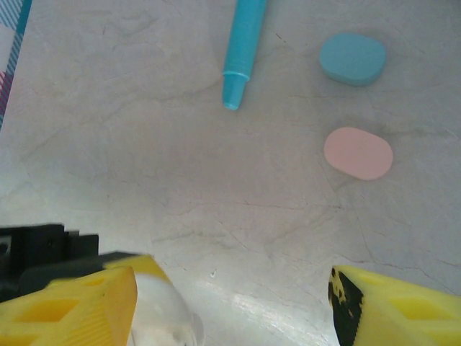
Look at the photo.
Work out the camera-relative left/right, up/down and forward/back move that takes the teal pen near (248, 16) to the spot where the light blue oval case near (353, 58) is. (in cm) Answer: right: 9.4 cm, then down: 6.3 cm, then back: 4.2 cm
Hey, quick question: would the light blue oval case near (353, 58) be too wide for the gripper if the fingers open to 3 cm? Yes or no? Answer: yes
